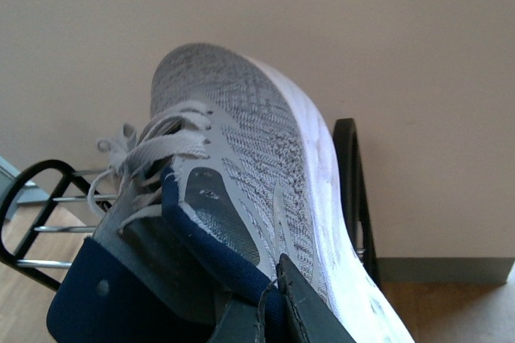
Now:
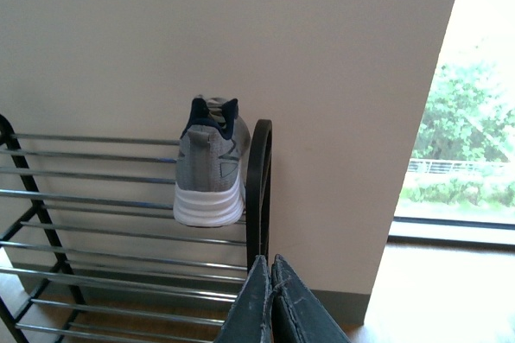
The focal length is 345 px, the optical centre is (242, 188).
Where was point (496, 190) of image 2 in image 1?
out of view
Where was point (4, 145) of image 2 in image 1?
[72, 184]
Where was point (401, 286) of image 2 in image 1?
out of view
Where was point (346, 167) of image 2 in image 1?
[473, 133]
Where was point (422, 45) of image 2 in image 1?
out of view
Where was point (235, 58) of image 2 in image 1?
[284, 37]
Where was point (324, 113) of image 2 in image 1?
[431, 75]
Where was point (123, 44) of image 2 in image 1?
[141, 58]
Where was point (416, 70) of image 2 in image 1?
out of view
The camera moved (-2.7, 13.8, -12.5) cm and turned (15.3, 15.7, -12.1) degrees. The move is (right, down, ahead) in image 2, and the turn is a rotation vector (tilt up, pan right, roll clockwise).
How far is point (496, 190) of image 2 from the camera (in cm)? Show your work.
In image 1: out of view, so can't triangulate
Estimated depth ≈ 115.1 cm
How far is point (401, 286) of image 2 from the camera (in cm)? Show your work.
In image 1: out of view, so can't triangulate
Estimated depth ≈ 101.5 cm
